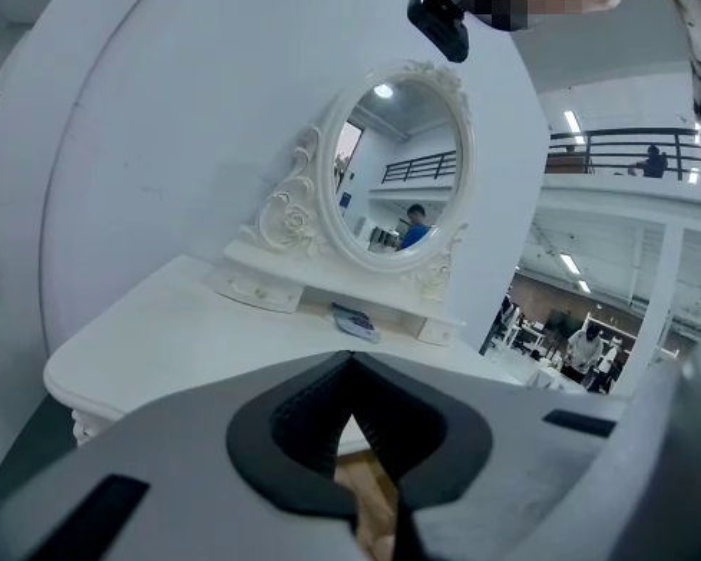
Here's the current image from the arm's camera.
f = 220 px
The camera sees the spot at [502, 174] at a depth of 74.6 cm.
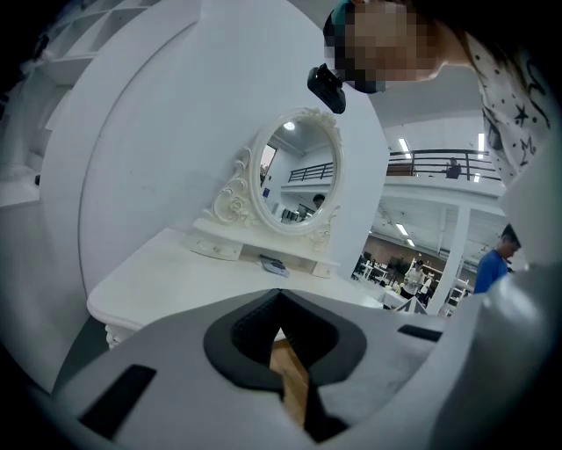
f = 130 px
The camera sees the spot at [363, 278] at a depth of 507.4 cm.
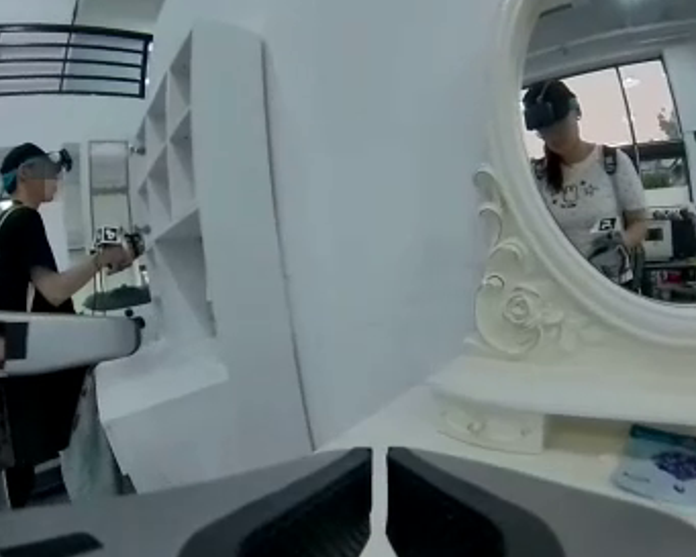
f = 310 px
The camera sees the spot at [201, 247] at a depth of 145.1 cm.
